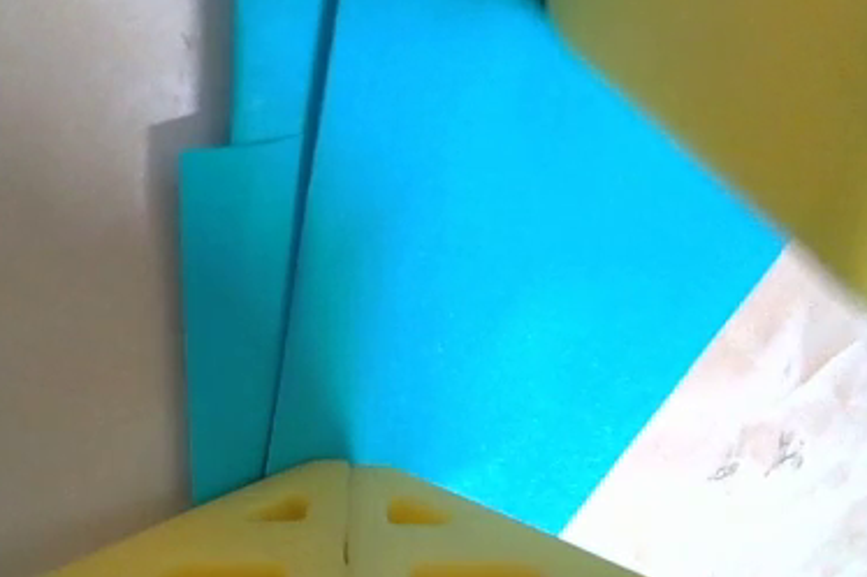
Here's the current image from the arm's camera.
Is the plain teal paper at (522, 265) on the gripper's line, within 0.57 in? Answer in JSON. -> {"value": false}
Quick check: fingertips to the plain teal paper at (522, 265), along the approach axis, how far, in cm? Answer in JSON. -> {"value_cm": 1.2}
